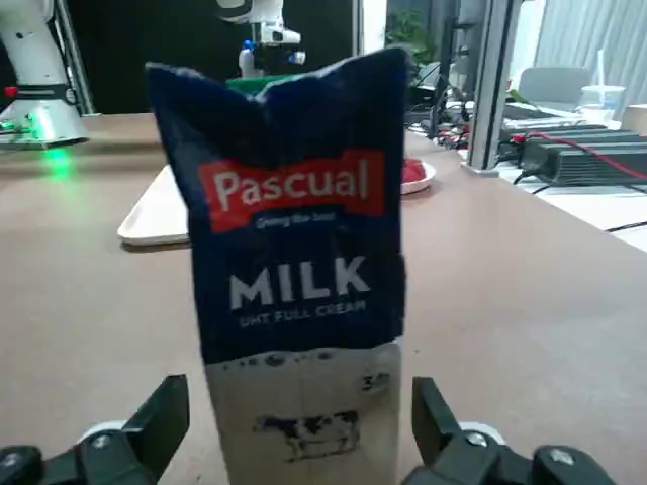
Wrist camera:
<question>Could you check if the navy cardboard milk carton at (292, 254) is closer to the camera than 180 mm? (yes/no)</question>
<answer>Yes</answer>
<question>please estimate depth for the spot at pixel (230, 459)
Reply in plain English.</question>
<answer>In camera coordinates, the spot at pixel (230, 459) has a depth of 148 mm.</answer>
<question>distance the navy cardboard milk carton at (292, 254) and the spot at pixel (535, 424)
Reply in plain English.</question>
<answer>The vector from the navy cardboard milk carton at (292, 254) to the spot at pixel (535, 424) has a length of 202 mm.</answer>
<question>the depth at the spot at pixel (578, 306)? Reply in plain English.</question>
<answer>The depth of the spot at pixel (578, 306) is 334 mm.</answer>
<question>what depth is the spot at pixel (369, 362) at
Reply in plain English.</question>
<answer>In this image, the depth of the spot at pixel (369, 362) is roughly 135 mm.</answer>
